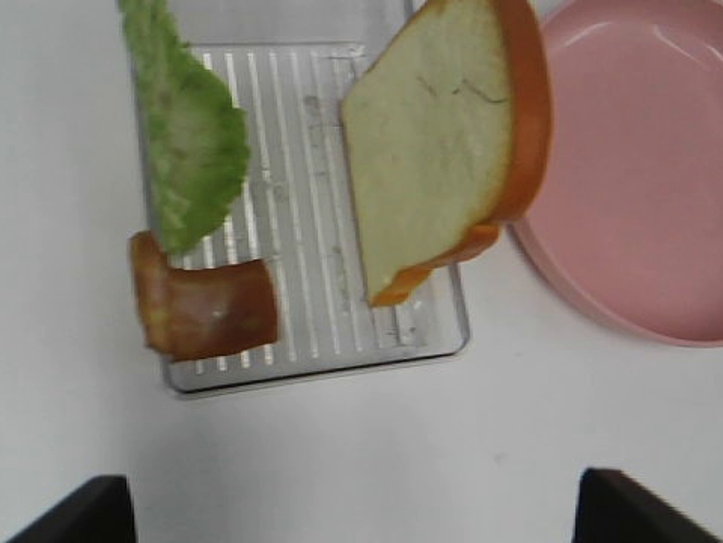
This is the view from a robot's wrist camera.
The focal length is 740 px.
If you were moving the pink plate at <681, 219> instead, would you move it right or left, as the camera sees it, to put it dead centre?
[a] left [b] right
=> a
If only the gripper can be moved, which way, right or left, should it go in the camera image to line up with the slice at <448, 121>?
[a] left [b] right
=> b
